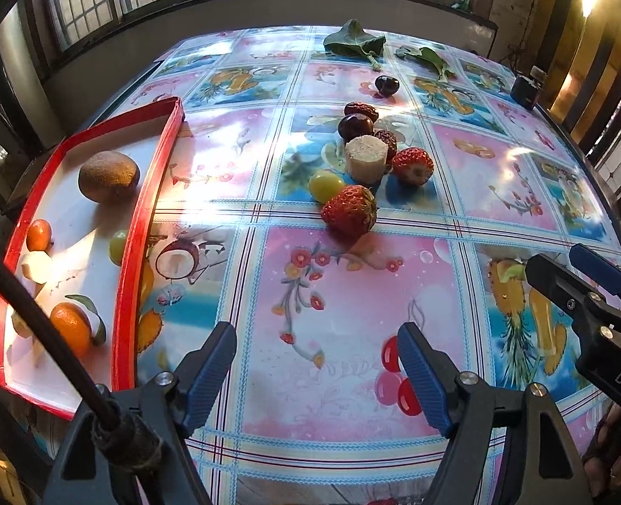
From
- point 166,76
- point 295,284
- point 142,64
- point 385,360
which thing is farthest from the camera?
point 142,64

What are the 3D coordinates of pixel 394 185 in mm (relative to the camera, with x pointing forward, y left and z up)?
(184, -62, 50)

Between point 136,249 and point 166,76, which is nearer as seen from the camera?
point 136,249

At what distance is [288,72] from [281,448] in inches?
15.10

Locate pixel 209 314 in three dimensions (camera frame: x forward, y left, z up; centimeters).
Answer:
(13.6, 5.6, -3.4)

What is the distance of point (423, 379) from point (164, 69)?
1.836 feet

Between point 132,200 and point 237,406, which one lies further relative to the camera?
point 132,200

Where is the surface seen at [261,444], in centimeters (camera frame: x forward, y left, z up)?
(10.2, 2.4, -9.4)

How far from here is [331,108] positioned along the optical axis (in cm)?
23.5

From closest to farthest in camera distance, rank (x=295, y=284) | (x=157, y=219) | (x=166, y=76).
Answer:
(x=295, y=284) → (x=157, y=219) → (x=166, y=76)

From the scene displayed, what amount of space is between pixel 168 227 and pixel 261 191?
0.235 feet

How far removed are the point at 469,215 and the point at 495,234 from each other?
26 millimetres

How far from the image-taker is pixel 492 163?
20.6cm

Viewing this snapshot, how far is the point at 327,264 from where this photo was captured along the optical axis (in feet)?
0.498

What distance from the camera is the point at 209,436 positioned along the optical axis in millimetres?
103

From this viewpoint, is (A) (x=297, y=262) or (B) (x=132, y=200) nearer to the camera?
(A) (x=297, y=262)

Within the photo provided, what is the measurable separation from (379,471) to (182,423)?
0.098 meters

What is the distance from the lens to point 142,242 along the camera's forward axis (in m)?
0.146

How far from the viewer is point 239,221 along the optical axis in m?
0.168

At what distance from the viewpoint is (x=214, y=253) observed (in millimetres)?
155

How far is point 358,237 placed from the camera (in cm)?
16.1

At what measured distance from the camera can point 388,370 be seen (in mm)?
121

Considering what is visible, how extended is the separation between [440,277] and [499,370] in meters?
0.071
